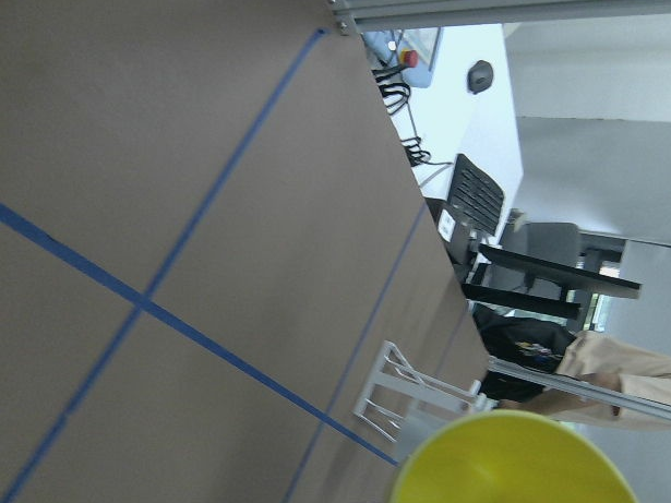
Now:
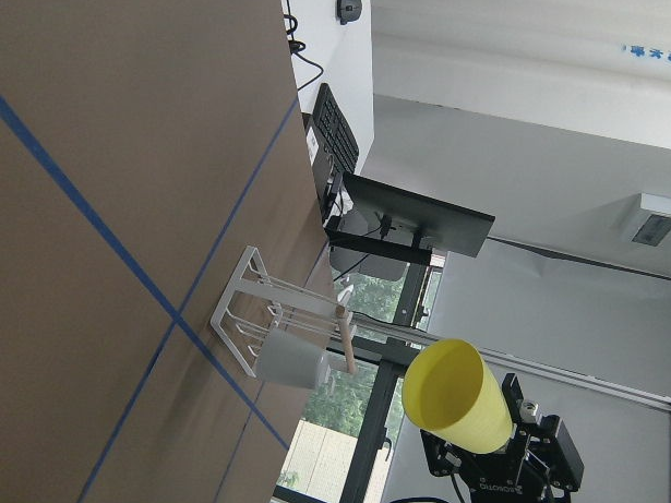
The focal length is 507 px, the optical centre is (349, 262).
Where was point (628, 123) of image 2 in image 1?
out of view
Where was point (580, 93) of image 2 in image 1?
out of view
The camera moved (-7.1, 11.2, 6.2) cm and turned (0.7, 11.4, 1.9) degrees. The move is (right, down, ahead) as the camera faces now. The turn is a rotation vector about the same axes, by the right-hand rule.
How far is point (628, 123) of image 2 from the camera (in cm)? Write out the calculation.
Match in image 1: out of view, so can't triangulate
Estimated depth ≈ 219.2 cm
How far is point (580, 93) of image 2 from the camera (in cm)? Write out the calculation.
Match in image 1: out of view, so can't triangulate
Estimated depth ≈ 227.4 cm
